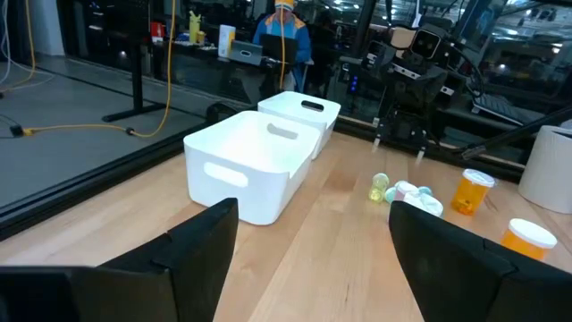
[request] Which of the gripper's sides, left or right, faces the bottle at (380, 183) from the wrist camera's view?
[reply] Right.
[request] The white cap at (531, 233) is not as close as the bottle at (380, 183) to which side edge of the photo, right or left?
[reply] Left.
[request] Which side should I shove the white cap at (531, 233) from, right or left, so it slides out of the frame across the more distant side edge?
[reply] Right.
